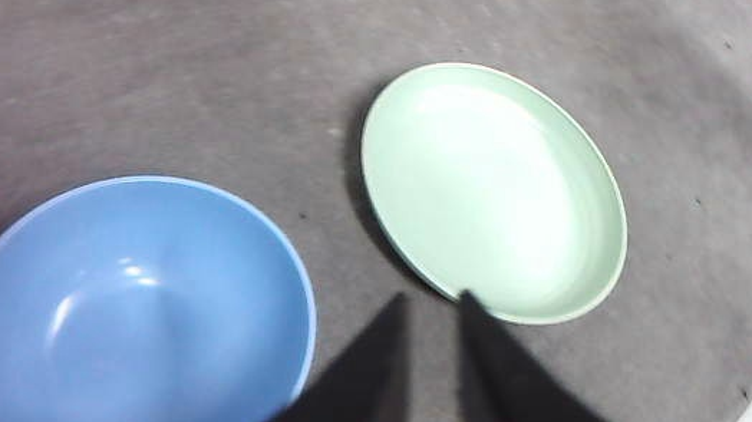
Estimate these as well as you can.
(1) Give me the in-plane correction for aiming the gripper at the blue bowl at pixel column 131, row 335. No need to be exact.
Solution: Left 15 centimeters, down 12 centimeters
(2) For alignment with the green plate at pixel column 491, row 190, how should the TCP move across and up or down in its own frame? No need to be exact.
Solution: Right 4 centimeters, down 12 centimeters
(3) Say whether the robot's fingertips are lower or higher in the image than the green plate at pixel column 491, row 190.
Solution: Lower
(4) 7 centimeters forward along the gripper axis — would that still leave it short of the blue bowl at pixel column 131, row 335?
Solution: Yep
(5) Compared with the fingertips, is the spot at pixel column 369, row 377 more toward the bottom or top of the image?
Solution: Bottom
